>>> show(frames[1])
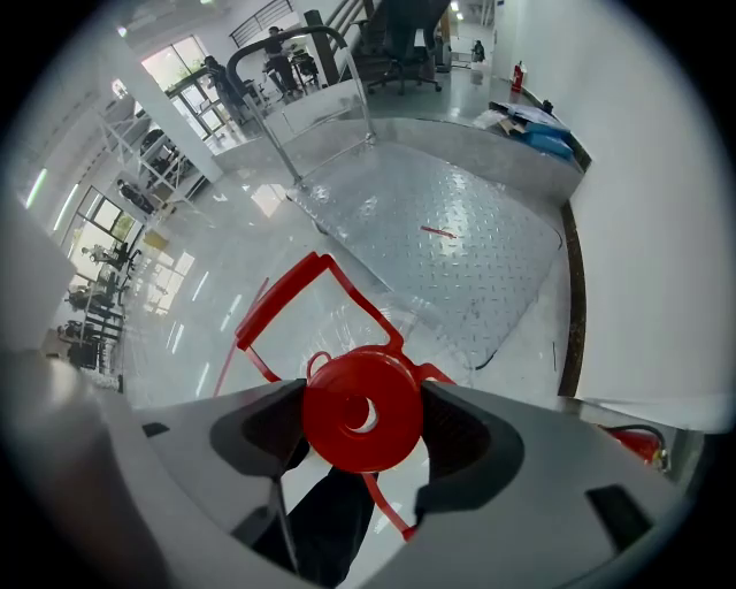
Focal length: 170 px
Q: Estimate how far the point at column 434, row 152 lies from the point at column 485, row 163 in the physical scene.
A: 30.4 cm
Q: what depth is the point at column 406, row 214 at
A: 56.3 cm
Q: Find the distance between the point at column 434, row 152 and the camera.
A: 80.8 cm
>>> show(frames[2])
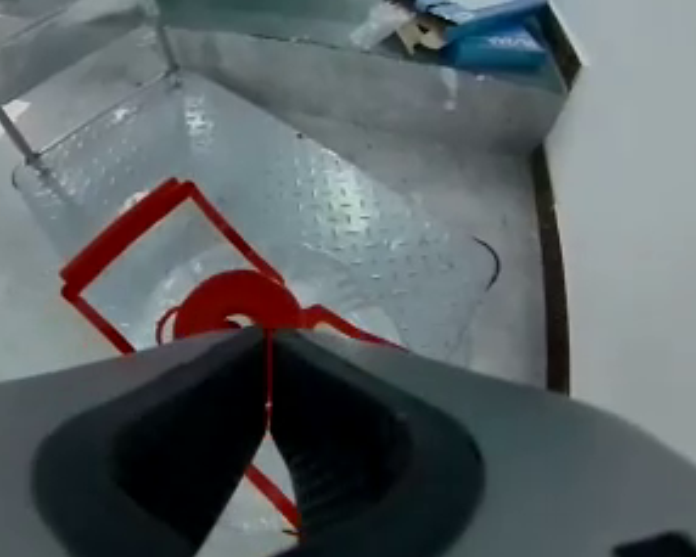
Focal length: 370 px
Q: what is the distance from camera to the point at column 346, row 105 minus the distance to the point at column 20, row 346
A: 34.0 cm
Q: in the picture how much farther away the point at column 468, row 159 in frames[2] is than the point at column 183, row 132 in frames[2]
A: 31.8 cm
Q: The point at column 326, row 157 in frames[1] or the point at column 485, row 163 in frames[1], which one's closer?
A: The point at column 485, row 163 in frames[1]
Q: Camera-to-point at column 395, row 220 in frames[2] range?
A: 80.0 cm
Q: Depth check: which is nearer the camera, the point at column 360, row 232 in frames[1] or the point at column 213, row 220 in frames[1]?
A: The point at column 360, row 232 in frames[1]
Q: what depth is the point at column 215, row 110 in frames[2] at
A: 87.6 cm
